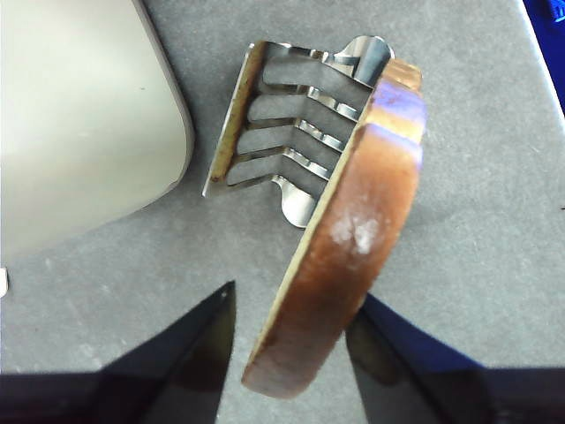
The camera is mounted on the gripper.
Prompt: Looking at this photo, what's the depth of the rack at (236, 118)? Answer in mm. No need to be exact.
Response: 191

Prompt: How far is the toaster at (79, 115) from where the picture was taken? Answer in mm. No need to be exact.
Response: 181

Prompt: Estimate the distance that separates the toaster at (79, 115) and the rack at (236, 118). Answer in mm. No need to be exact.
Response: 70

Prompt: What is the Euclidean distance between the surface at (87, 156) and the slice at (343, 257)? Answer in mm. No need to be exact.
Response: 142

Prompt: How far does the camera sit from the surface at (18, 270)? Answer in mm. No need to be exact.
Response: 411

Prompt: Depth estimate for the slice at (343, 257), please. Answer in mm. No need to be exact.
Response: 94

